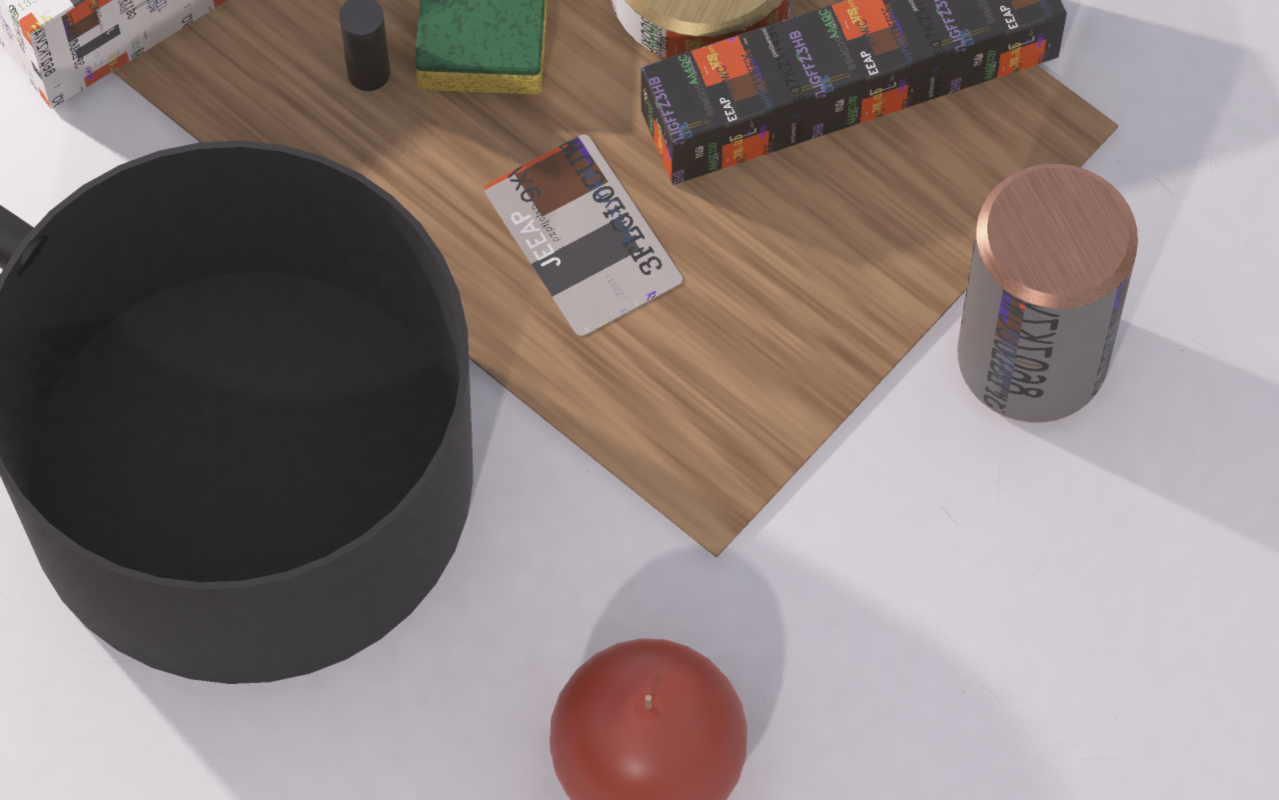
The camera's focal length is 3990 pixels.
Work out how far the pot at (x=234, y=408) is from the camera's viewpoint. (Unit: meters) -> 1.73 m
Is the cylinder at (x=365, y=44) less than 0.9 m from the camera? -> no
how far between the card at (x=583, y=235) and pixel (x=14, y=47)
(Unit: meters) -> 0.27 m
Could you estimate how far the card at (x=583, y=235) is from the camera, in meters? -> 1.76 m
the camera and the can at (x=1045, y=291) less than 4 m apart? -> yes
